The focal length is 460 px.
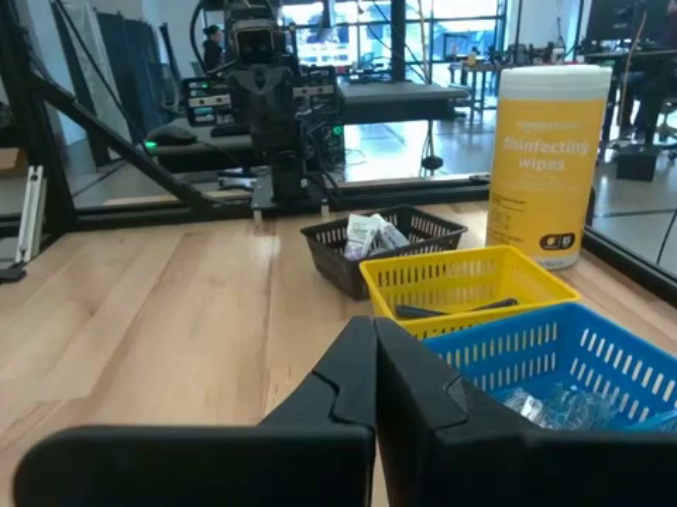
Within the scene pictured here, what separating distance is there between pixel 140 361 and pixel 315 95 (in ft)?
1.239

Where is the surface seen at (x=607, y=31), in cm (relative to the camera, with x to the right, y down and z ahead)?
(205.5, -169.8, 349.7)

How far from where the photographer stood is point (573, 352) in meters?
0.341

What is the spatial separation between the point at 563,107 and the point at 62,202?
69.6 cm

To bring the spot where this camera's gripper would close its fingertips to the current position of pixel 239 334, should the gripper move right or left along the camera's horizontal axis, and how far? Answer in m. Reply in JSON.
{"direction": "left", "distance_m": 0.103}

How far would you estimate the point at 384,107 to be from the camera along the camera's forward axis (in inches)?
42.99

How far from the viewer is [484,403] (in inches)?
2.57

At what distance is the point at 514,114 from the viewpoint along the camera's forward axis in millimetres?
476

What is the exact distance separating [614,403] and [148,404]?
33.2 centimetres

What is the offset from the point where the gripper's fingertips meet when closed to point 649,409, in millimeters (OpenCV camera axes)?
(188, 80, 180)

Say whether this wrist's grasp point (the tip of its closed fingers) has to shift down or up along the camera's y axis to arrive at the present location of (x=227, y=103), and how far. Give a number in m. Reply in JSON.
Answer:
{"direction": "up", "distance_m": 0.202}

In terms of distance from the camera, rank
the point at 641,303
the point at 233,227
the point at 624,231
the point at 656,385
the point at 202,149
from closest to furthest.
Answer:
the point at 656,385 < the point at 641,303 < the point at 233,227 < the point at 202,149 < the point at 624,231

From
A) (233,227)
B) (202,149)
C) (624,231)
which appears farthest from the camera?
(624,231)

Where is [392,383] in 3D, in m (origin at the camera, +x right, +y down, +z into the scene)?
(0.009, 0.022, 0.079)

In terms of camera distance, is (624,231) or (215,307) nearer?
(215,307)

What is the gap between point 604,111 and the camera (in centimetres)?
46.4

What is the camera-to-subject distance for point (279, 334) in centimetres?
42.5

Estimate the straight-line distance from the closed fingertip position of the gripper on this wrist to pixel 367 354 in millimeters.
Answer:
27

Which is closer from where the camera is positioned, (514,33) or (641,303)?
(641,303)

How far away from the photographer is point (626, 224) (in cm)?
265.1

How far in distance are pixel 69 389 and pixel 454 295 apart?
348 millimetres

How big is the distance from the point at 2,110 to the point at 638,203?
3.335 metres

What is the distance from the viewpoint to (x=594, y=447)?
3.5cm

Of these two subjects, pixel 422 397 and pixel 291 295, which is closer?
pixel 422 397

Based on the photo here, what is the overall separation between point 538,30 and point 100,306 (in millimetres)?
4118

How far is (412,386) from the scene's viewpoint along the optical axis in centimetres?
7.0

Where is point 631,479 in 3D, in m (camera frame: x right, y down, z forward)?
(0.022, 0.017, 0.034)
